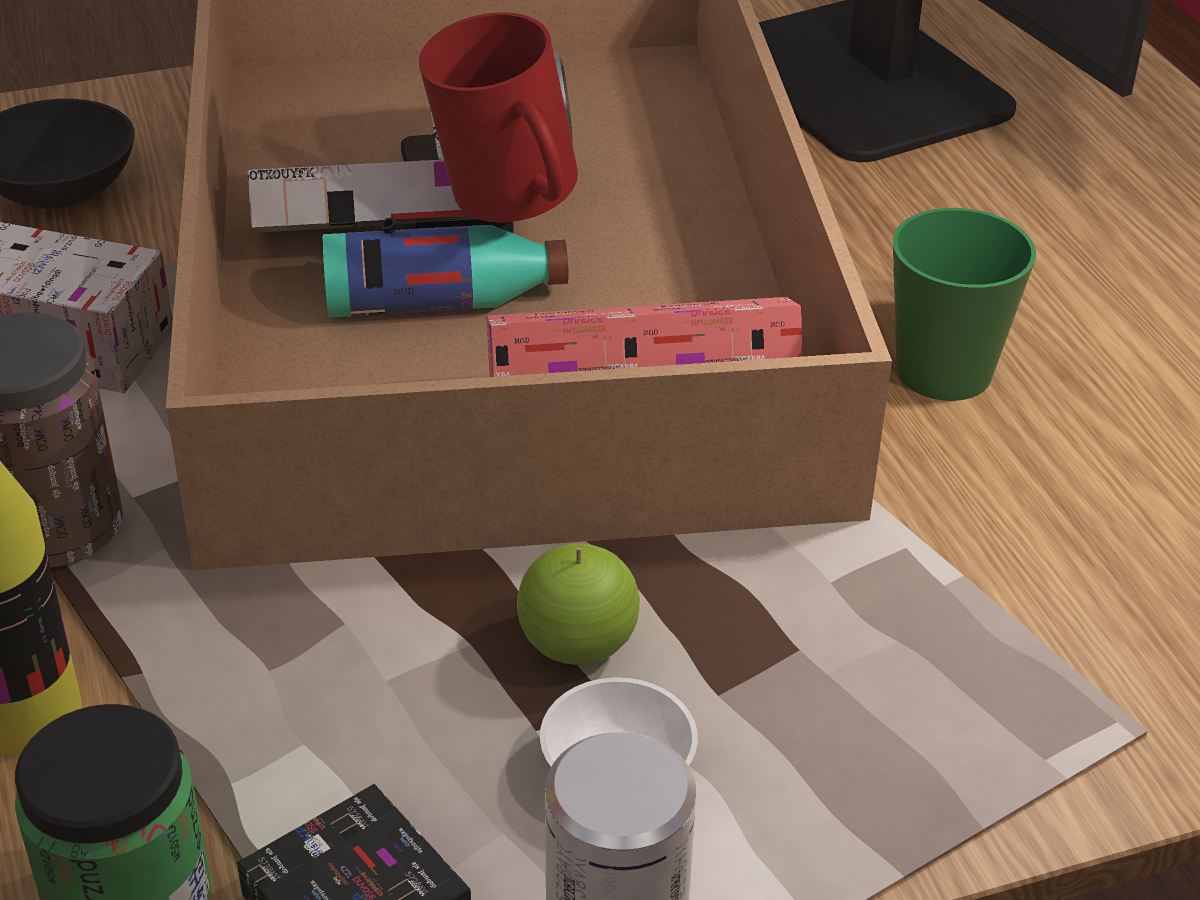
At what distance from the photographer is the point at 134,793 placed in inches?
33.67

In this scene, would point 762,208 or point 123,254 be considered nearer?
point 123,254

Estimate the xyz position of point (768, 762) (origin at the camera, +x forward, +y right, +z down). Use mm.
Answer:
(1005, 88, 164)

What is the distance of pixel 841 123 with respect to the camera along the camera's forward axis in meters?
1.49

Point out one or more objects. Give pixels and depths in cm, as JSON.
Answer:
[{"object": "bottle", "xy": [435, 269], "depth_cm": 126.5}, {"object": "jar", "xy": [110, 809], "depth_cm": 84.8}]

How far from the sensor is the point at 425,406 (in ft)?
3.46

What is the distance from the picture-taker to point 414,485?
3.576 ft

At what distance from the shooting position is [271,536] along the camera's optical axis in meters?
1.10

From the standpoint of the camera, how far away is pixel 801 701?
3.407ft

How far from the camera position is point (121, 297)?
120.7 centimetres

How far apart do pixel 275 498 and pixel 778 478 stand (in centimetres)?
29.0

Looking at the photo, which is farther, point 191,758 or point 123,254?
point 123,254

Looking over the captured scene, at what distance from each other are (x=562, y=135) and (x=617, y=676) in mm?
373

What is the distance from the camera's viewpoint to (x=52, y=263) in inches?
48.61

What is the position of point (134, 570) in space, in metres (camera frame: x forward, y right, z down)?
(1.110, -0.269, 0.070)

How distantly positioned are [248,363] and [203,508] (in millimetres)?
197

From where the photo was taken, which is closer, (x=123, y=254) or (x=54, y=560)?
(x=54, y=560)

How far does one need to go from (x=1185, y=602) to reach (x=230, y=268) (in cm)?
67.4
